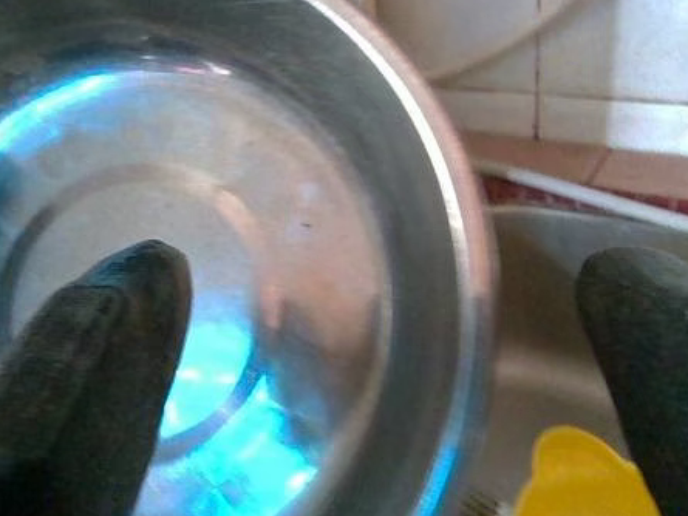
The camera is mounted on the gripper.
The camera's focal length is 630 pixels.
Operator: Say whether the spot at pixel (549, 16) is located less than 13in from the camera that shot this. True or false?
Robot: false
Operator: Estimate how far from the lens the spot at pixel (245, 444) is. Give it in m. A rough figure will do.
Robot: Depth: 0.14m.
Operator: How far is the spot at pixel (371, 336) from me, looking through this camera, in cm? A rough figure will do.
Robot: I'd say 14cm.
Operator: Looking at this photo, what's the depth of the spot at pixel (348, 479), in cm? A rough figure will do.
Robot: That's 13cm.
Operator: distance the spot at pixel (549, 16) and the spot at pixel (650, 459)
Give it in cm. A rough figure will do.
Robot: It's about 42cm.
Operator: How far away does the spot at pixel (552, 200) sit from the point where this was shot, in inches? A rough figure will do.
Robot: Close to 17in.
